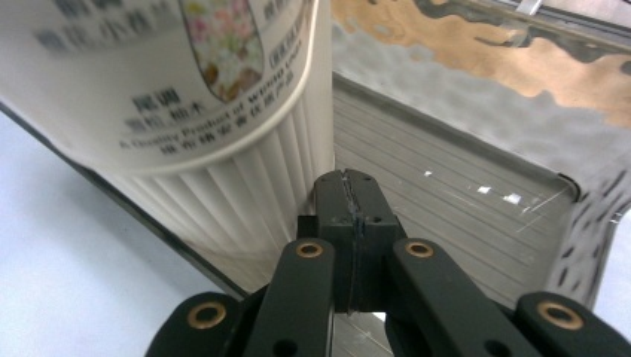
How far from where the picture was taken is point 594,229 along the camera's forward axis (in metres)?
0.141

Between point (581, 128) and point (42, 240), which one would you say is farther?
point (42, 240)

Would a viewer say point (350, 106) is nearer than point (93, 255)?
No

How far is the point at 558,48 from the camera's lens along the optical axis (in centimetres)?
13.4

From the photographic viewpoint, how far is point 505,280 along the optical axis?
154mm

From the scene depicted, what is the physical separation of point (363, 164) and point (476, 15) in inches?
3.57

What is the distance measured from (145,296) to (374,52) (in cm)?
18.4

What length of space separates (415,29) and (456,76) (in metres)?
0.033

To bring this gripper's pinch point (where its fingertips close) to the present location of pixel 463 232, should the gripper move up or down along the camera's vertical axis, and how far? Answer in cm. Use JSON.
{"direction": "down", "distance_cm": 2.2}

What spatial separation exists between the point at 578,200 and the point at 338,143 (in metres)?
0.131

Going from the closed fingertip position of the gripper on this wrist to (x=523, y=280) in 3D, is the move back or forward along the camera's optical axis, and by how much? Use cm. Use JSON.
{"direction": "forward", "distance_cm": 4.1}

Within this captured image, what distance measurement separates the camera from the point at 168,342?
0.050 metres

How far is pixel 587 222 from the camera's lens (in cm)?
15.0

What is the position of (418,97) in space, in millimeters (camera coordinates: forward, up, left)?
(199, 50, -64)

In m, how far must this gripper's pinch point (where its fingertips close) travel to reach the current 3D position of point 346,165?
0.079

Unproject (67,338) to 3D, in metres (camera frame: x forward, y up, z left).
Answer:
(0.151, -0.075, 0.116)

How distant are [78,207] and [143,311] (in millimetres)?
78

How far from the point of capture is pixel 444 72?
0.573 feet

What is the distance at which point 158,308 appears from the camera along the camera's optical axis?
0.510ft

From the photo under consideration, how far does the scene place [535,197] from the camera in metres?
0.173

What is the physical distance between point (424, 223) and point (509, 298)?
5.0cm

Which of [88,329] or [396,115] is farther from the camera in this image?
[396,115]

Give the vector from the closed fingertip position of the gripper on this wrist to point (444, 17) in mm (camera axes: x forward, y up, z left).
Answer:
(40, 83, -53)

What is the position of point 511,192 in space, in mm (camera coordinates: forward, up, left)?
(175, -8, -107)

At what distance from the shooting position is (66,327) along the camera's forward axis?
0.153 meters
